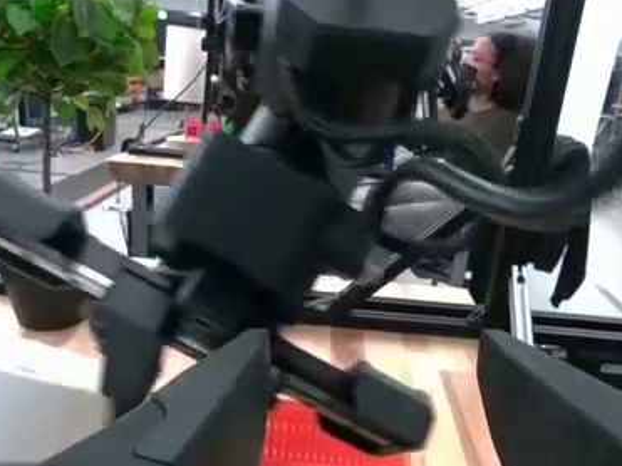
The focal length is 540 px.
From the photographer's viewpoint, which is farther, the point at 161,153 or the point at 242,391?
the point at 161,153

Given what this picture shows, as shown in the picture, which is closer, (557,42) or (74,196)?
(557,42)

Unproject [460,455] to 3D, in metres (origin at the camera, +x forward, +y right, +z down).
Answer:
(0.501, 0.142, 0.212)

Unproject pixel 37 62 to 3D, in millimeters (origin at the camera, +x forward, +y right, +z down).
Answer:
(552, -268, -166)

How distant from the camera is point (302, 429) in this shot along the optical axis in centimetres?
45.5

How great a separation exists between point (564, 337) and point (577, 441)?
0.736 m

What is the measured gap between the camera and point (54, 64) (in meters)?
0.558

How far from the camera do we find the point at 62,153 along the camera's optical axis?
5.158 m

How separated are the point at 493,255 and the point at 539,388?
2.180ft

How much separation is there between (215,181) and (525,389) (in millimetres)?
131

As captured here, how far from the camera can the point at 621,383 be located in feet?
2.368

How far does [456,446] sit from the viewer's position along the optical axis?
0.511 metres

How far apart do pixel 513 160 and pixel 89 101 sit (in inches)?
19.91

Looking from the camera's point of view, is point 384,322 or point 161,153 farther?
point 161,153

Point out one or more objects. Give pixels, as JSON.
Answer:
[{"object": "person", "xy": [490, 91]}]

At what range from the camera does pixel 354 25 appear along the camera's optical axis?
16.4cm

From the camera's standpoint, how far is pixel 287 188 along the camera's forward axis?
0.190 metres

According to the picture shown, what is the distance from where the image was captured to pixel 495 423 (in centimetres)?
9.2
